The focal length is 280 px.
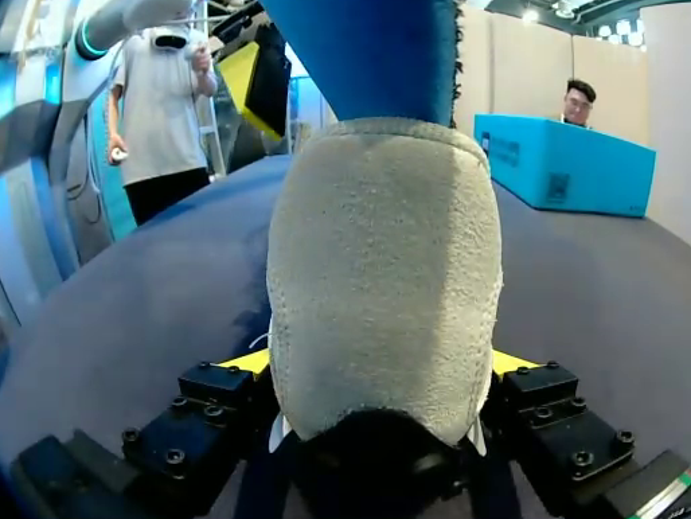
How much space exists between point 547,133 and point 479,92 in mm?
1879

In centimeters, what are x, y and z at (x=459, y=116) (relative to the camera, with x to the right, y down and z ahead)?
(81.5, -105.6, 176.8)

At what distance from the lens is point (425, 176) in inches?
2.31

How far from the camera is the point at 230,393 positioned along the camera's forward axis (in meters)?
0.076

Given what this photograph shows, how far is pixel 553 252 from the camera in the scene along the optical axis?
241mm

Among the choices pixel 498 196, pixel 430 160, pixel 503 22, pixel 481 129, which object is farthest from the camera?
pixel 503 22

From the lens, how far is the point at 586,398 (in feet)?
0.320

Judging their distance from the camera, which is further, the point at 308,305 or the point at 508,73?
the point at 508,73

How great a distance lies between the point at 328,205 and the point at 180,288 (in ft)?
0.731

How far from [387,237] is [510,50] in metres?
2.481

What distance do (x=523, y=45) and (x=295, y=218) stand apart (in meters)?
2.563

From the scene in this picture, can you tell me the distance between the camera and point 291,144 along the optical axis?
2.040 meters

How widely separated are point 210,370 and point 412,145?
0.094m

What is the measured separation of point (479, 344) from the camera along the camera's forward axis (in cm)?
6.2

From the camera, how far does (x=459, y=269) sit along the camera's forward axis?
0.195 ft

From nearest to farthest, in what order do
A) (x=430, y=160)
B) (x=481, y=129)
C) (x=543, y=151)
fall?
(x=430, y=160), (x=543, y=151), (x=481, y=129)

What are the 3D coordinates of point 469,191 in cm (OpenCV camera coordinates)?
(2.9, -1.6, 6.0)

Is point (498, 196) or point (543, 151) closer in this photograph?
point (543, 151)

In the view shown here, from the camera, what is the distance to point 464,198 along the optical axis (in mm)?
59

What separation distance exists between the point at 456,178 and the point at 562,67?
2699 mm

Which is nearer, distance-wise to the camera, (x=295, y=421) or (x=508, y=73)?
(x=295, y=421)

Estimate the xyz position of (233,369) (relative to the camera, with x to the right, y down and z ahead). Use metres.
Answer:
(-0.041, 0.039, 0.091)

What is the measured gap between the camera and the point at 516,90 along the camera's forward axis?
162.5 cm
